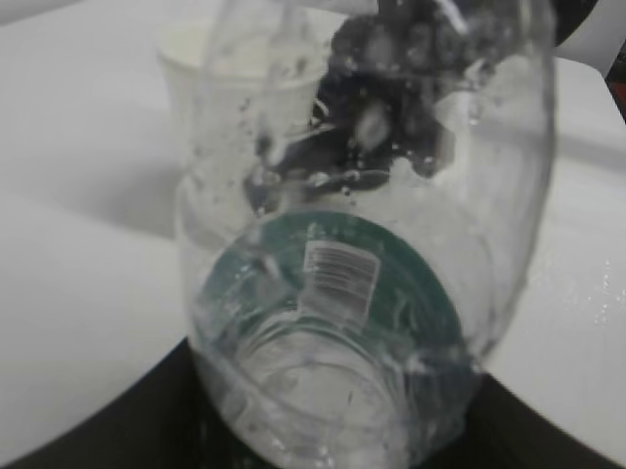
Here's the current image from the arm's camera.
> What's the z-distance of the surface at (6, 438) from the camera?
Around 0.130 m.
